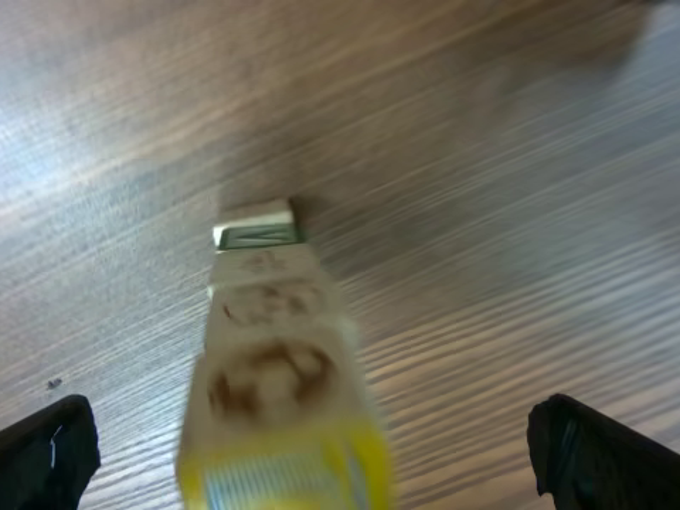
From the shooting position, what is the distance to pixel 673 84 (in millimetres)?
217

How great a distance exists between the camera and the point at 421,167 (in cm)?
21.0

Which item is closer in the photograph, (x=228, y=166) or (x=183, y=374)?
(x=228, y=166)

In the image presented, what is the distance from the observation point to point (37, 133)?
0.181 metres

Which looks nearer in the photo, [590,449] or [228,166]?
[590,449]

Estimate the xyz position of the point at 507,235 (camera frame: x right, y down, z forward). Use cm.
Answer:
(8.2, -0.9, 22.7)

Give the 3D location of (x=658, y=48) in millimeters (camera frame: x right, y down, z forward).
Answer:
(143, -93, 211)

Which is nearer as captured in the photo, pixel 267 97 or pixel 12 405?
pixel 267 97

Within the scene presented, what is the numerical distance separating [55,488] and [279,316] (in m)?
0.051

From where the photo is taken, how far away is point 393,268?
0.732 ft

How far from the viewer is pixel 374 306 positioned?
8.97 inches

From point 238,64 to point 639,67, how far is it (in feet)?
0.587

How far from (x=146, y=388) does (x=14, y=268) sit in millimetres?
81

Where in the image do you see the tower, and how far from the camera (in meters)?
[279, 356], 0.081 meters

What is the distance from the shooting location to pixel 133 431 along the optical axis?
0.749 feet

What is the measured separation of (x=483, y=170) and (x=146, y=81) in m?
0.151

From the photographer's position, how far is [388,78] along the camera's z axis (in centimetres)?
19.6

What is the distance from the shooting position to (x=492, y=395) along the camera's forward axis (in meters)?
0.256
